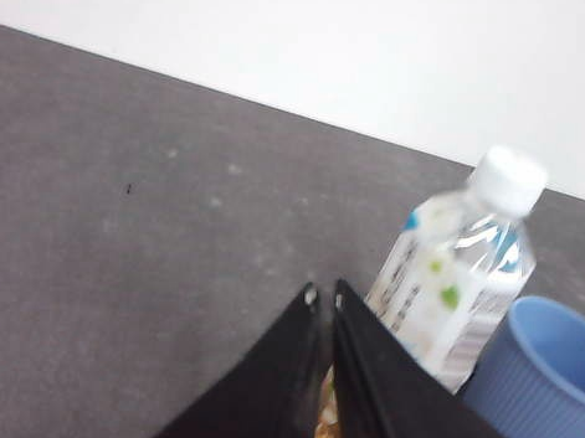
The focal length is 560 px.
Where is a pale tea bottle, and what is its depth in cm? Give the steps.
Location: (457, 262)
Edges: (406, 224), (520, 292)
Size in the image = sqrt((520 - 406)^2 + (292 - 224)^2) = 133 px
True size: about 6.0 cm
Depth = focal length * true size / size in the image = 560 * 6.0 / 133 = 25.3 cm
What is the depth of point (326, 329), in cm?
43.8
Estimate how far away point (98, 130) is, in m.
0.565
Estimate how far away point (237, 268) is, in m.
0.464
